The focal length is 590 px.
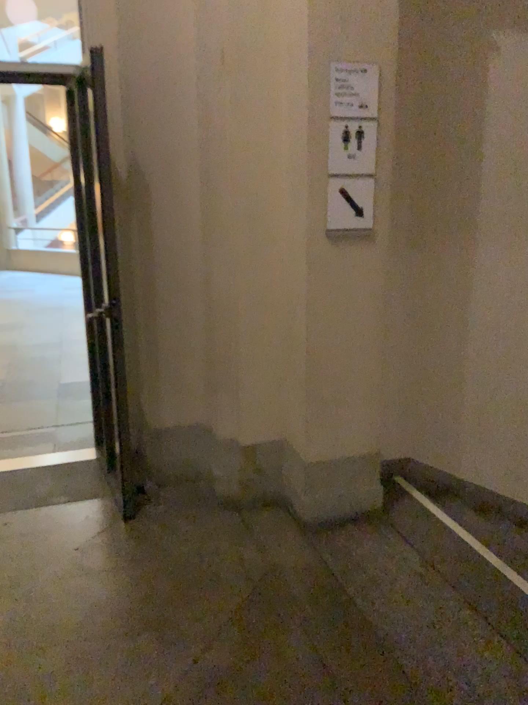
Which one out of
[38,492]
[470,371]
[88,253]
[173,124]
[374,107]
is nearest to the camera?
[374,107]

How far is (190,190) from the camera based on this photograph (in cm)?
291

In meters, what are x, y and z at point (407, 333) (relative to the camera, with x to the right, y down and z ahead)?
(0.76, -0.09, 3.16)

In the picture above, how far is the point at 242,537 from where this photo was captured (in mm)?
2727

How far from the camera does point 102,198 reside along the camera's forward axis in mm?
2520

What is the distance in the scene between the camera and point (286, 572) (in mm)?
2463

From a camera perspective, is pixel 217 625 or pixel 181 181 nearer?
pixel 217 625

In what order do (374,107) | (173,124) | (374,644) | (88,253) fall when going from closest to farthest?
(374,644)
(374,107)
(88,253)
(173,124)

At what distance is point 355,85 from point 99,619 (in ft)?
7.52

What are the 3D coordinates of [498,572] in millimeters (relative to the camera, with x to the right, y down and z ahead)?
(971, 927, 2463)

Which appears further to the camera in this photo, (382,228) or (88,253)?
(382,228)

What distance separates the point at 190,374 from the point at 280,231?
3.06 feet

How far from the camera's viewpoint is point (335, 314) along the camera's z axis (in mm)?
2592

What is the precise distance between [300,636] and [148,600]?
2.01ft

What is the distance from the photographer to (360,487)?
112 inches

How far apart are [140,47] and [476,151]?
5.64 feet

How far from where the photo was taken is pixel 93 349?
2.89 m

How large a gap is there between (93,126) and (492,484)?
294 cm

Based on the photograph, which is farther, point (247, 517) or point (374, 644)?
point (247, 517)

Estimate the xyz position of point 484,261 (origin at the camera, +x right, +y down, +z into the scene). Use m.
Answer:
(1.19, -0.48, 3.20)

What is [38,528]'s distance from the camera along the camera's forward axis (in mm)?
2799

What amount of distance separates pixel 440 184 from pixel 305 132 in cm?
96

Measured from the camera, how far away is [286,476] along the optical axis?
285cm
